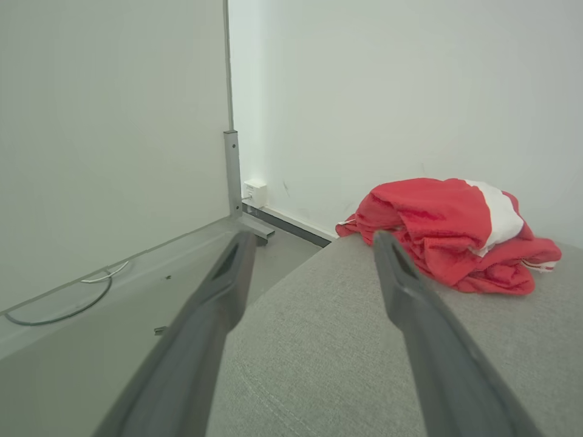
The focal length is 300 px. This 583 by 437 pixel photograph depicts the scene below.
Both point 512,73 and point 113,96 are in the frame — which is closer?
point 512,73

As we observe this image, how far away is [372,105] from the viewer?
762 millimetres

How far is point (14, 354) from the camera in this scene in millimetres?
660

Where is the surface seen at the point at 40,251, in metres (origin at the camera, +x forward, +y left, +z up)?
(0.685, 0.576, -0.076)

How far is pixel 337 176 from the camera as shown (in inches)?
35.62

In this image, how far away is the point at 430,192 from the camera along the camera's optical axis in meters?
0.358

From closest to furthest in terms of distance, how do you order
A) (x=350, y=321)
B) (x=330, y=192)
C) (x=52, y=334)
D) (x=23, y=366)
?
(x=350, y=321), (x=23, y=366), (x=52, y=334), (x=330, y=192)

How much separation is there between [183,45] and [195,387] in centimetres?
87.0

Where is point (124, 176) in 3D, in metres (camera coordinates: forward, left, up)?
(0.758, 0.422, 0.106)

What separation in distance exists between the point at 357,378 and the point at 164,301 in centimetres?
70.2

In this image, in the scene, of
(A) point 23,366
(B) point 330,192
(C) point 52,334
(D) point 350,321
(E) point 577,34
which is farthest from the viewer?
(B) point 330,192

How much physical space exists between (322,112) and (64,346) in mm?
879

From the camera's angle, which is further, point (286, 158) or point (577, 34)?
point (286, 158)

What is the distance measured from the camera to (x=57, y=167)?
65.2 cm

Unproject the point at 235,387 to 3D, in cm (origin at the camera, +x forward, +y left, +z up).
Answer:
(26.3, 4.8, -14.7)

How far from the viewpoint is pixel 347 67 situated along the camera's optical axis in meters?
0.772

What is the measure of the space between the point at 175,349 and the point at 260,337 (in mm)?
260

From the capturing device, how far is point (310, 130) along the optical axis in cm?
91.4

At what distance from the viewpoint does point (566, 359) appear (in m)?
0.251

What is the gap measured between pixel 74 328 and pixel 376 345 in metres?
0.774

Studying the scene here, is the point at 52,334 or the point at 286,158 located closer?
the point at 52,334

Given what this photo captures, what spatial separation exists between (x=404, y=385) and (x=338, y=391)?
57 millimetres

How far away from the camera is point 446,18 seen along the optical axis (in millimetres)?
596
